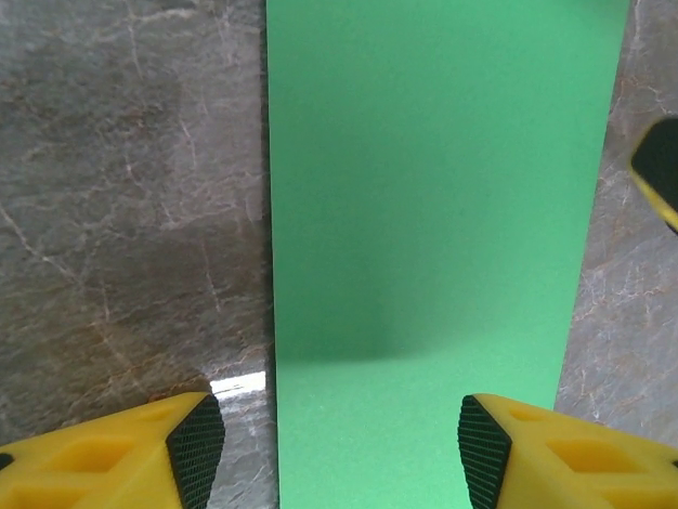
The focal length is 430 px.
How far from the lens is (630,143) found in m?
0.14

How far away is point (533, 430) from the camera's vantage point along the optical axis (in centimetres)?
7.2

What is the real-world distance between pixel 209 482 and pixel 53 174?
0.07 m

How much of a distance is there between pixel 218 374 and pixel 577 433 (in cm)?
6.9

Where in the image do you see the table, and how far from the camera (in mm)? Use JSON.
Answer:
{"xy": [122, 210], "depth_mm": 74}

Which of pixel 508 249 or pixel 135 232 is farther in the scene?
pixel 508 249

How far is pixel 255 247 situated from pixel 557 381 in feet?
0.43

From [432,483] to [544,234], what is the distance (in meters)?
0.09

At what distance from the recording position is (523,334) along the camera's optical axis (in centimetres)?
14.1

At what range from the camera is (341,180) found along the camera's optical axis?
0.09 m

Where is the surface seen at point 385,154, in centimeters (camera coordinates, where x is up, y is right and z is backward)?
(2.3, 1.0, -9.7)

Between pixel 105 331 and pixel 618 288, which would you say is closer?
pixel 105 331

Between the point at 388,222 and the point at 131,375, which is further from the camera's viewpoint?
the point at 388,222

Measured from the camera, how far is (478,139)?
0.360ft

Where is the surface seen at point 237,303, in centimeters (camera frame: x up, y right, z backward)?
(-1.0, -2.1, -8.9)

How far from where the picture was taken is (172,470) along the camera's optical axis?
0.07 meters

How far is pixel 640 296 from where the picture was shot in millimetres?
175

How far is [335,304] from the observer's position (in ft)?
0.33
